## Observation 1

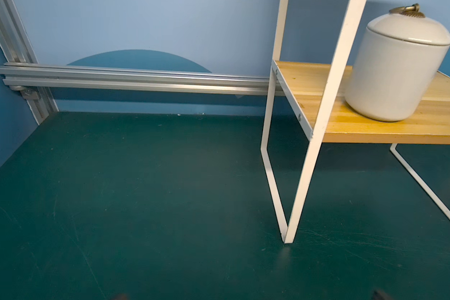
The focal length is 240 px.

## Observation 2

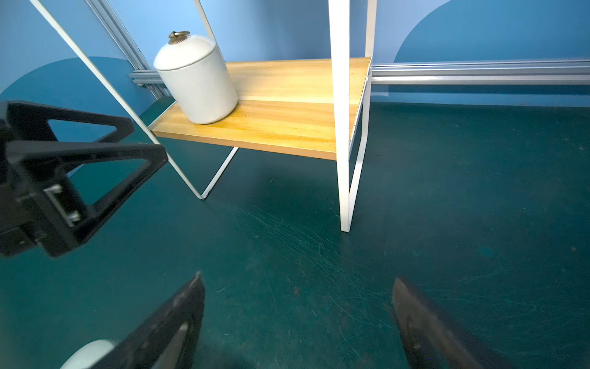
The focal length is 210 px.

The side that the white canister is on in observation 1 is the right.
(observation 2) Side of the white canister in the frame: left.
